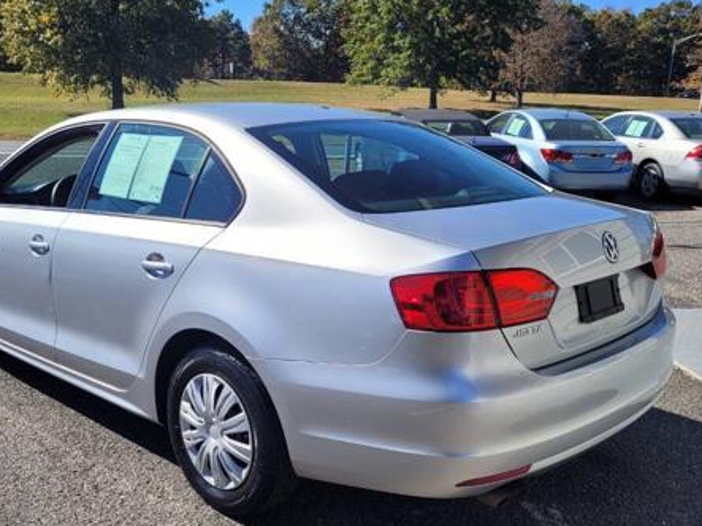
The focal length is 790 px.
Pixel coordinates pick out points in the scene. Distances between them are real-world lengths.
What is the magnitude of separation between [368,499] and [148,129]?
1950 millimetres

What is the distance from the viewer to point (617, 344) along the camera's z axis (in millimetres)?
3005

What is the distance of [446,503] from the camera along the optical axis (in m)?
3.34

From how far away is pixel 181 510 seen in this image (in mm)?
3211

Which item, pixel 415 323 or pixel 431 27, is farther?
pixel 431 27

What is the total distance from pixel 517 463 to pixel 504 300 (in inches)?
21.4

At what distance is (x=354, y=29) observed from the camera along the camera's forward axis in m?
43.8

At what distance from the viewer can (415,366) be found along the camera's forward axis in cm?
251

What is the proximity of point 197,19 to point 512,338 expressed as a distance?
39097 millimetres

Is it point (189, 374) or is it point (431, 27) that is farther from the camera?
point (431, 27)

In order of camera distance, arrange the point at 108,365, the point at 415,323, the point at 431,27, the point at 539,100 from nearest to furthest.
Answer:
the point at 415,323, the point at 108,365, the point at 431,27, the point at 539,100

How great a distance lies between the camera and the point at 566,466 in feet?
12.0

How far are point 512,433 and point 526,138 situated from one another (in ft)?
36.0

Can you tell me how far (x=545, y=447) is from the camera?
267 cm

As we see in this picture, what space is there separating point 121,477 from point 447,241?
1890 mm

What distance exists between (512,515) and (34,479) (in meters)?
2.07

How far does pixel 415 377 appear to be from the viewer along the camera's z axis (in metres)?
2.51

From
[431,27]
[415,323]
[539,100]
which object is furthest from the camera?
[539,100]

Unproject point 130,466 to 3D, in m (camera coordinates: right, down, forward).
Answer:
(-1.01, 0.94, 3.58)

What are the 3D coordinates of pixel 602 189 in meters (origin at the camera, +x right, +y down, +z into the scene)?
(3.91, -1.14, 12.52)

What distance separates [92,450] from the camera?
3728mm

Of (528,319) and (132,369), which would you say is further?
(132,369)

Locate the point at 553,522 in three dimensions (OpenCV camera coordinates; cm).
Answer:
(82, 105, 320)
